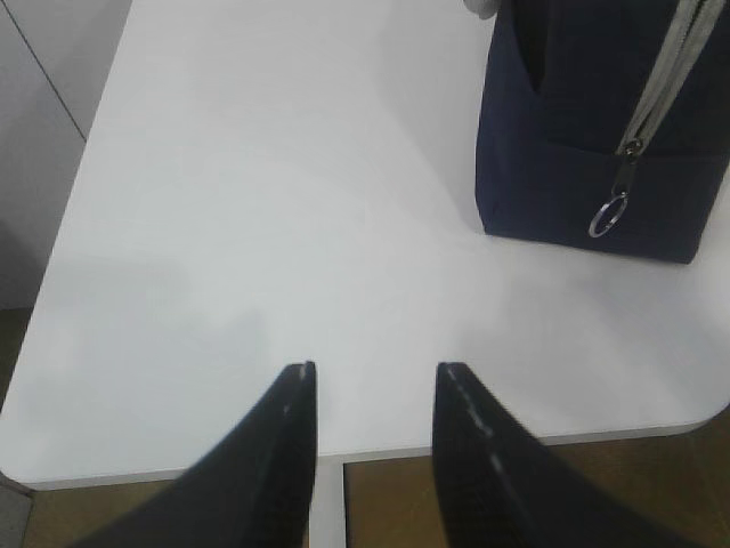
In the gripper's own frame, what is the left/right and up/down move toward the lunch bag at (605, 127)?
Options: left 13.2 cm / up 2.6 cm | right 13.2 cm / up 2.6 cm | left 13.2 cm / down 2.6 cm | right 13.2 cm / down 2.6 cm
right 13.2 cm / up 2.6 cm

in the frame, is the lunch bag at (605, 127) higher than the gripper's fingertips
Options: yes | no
yes

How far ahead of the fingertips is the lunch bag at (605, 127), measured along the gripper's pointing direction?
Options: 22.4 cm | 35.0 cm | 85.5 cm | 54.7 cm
22.4 cm

